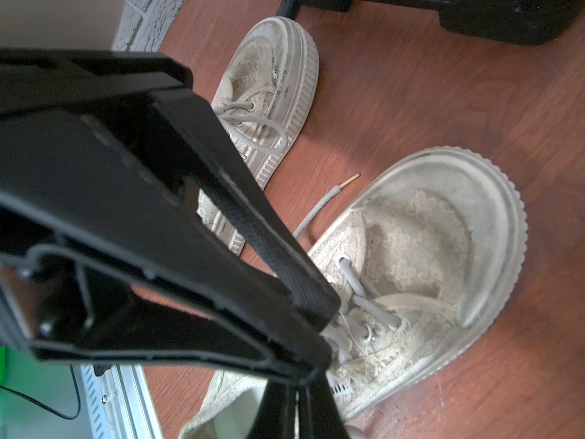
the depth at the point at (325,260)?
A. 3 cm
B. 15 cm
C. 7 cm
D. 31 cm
B
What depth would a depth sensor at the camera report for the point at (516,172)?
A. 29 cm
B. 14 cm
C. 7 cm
B
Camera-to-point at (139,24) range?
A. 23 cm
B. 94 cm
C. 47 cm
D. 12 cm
C
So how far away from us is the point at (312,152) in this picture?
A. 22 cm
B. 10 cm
A
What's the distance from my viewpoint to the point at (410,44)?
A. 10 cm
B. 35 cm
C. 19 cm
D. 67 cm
C
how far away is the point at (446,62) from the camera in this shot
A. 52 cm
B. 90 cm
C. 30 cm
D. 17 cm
D
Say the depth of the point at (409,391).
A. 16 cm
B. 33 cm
A
